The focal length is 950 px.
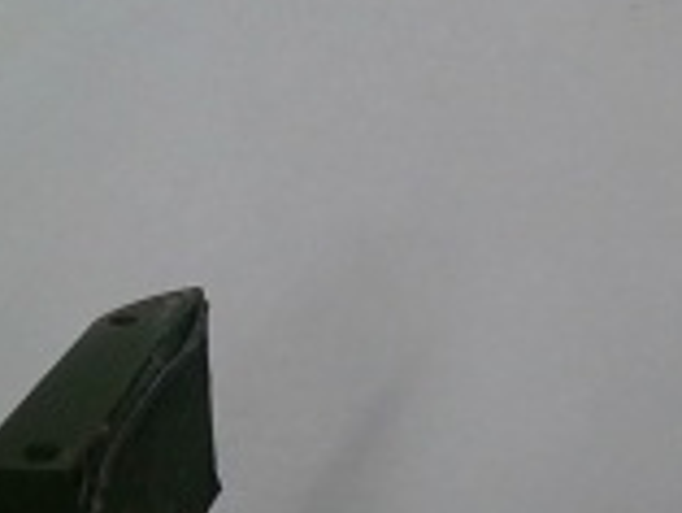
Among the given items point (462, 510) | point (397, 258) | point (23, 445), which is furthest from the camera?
point (397, 258)

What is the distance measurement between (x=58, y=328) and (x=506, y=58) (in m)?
0.116

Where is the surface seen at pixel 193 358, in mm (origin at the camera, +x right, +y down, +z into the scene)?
(-15, 11, 98)

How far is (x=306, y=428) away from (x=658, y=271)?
0.278 ft

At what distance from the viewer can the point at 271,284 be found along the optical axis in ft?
0.610

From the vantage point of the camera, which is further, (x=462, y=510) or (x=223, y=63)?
(x=223, y=63)

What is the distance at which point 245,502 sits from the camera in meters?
0.167

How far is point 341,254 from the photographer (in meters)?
0.191

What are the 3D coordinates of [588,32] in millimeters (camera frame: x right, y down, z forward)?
(60, -53, 228)

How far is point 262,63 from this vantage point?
209 millimetres

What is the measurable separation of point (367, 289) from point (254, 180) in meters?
0.032

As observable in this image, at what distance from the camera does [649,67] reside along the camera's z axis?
0.226 meters

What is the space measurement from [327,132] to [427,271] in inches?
1.46

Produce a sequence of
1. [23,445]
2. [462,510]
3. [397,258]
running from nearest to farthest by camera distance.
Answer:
[23,445] → [462,510] → [397,258]

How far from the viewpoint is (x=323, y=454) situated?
17.2 cm

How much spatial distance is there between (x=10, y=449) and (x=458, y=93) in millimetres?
158

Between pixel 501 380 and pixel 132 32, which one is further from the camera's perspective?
pixel 132 32

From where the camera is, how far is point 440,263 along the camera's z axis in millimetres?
194

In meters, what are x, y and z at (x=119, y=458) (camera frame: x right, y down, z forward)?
(-0.018, 0.017, 0.079)

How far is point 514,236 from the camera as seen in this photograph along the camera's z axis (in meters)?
0.199

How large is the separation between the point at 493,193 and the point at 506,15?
0.162ft

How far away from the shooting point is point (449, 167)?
20.5 cm
